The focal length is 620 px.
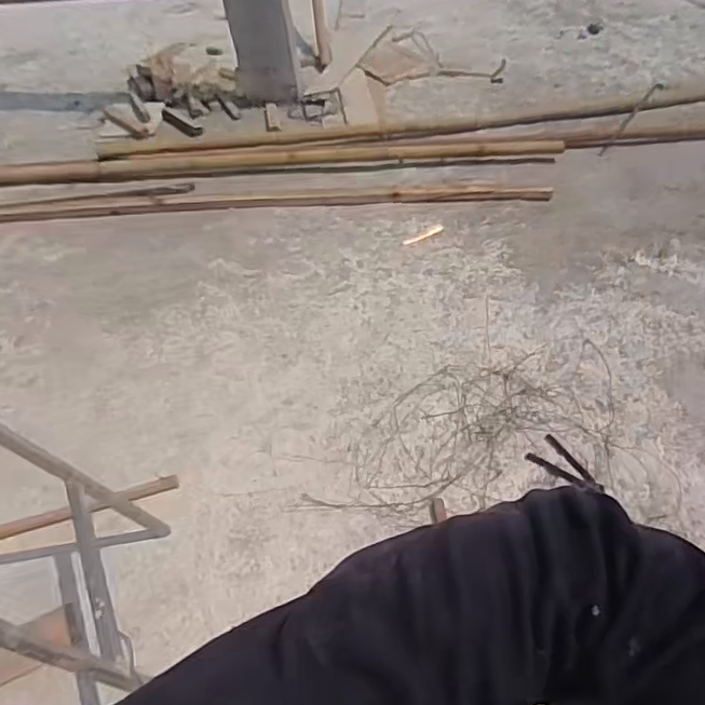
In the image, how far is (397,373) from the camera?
2061 millimetres

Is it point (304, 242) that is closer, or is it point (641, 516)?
point (641, 516)

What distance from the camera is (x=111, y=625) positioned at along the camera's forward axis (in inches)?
47.09

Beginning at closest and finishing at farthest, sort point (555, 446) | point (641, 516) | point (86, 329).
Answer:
point (641, 516)
point (555, 446)
point (86, 329)

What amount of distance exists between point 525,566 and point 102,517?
1733 millimetres

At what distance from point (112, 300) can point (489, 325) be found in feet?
4.733

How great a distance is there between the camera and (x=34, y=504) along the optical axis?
197.1 cm

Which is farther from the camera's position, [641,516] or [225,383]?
[225,383]

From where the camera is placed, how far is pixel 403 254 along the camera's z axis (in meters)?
2.523

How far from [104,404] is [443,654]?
6.996 ft

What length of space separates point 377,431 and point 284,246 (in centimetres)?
106.6

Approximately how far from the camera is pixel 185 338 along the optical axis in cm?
234.8

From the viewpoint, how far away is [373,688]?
0.664 ft

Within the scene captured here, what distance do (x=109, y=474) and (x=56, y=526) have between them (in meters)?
0.223

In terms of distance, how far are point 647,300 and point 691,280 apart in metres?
0.242

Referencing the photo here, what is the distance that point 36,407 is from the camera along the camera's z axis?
85.39 inches

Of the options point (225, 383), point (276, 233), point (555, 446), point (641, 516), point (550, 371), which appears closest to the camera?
point (641, 516)

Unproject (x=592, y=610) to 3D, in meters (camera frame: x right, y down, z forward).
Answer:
(0.094, 0.101, 0.221)

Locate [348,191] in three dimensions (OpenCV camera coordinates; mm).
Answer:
(1, -694, 2843)

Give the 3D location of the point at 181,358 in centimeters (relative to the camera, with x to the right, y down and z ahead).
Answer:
(-58.1, 3.3, 227.8)

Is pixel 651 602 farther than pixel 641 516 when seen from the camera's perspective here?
No

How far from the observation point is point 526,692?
0.719ft

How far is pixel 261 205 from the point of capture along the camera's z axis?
285.4cm
